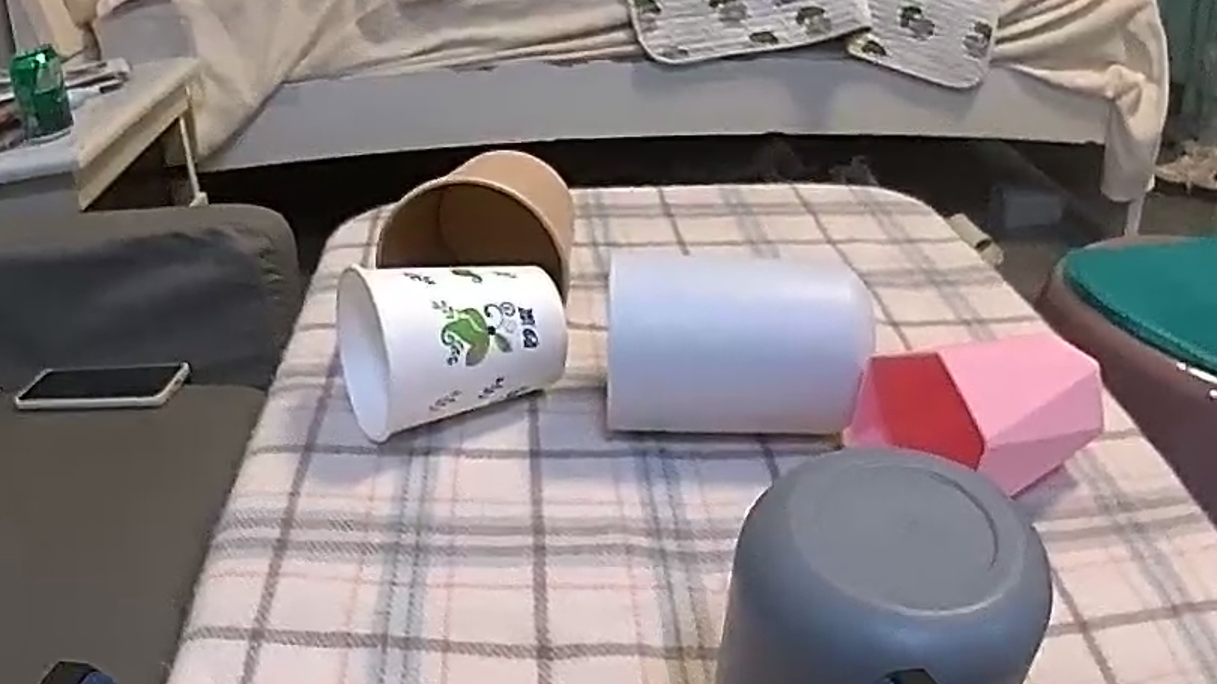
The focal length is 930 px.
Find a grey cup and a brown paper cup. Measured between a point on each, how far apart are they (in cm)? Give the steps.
Grey cup: at (854, 662), depth ~ 15.3 cm
Brown paper cup: at (474, 215), depth ~ 41.8 cm
Gap across the image ~ 15.3 cm
Depth gap = 41.8 - 15.3 = 26.5 cm
Straight-line distance = sqrt(gap across the image**2 + depth gap**2) = sqrt(15.3**2 + 26.5**2) = 30.6 cm
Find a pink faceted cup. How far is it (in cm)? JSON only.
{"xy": [989, 406], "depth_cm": 27.5}
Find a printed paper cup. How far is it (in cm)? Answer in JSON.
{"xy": [457, 343], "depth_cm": 35.4}
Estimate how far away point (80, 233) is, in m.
0.809
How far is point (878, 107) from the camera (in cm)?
142.5
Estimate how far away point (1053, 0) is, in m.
1.295
